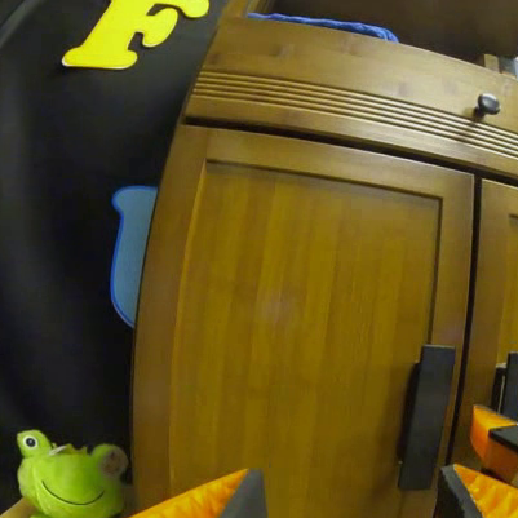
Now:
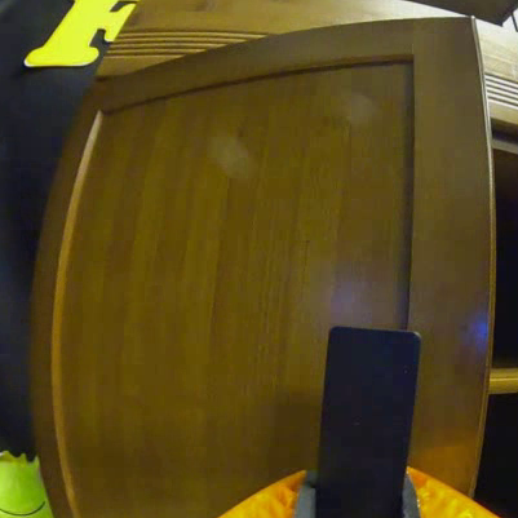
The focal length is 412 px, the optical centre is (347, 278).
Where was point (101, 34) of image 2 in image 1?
[139, 38]
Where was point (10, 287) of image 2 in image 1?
[50, 283]
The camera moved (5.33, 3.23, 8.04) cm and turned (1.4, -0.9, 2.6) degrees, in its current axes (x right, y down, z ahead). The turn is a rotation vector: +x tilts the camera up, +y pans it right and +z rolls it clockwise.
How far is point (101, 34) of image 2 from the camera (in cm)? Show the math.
Match in image 1: (139, 38)
Lens distortion: too large to triangulate
Estimated depth ≈ 62.5 cm
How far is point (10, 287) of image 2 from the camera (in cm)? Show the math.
Match in image 1: (50, 283)
Lens distortion: too large to triangulate
Estimated depth ≈ 55.8 cm
